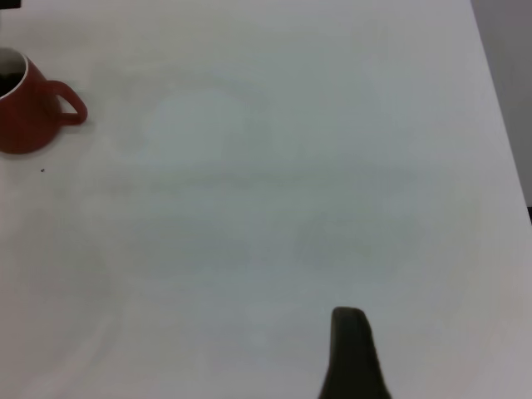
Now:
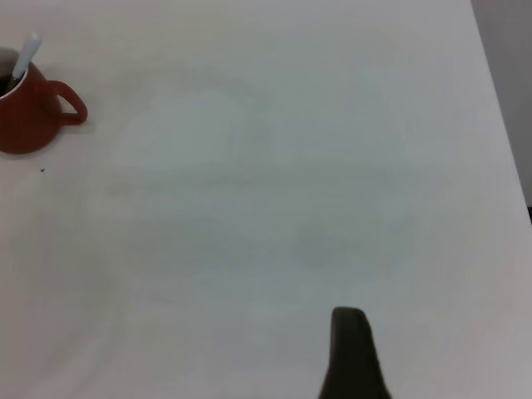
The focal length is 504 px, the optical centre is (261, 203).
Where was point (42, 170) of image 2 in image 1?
[42, 170]
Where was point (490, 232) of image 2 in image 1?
[490, 232]
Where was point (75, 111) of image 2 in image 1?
[75, 111]
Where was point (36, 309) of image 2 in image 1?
[35, 309]
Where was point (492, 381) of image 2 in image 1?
[492, 382]
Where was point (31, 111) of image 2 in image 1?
[30, 111]
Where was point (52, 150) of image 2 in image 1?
[52, 150]
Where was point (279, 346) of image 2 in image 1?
[279, 346]
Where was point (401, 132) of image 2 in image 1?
[400, 132]
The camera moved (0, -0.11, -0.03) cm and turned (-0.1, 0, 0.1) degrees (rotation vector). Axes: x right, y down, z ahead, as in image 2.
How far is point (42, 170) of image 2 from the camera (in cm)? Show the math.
Match in image 1: (42, 170)
Lens distortion: small
Corrected for the turn = (42, 170) rotated by (0.1, 0, -0.1) degrees = (42, 169)
Parallax in y = 169 - 170 = -1 px, too small to triangulate
Estimated depth ~ 57.3 cm
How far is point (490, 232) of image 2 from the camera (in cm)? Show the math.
Match in image 1: (490, 232)
Lens distortion: small
Corrected for the turn = (490, 232) rotated by (0.1, 0, -0.1) degrees = (490, 231)
Parallax in y = 231 - 232 = -1 px, too small to triangulate
Estimated depth ~ 53.5 cm
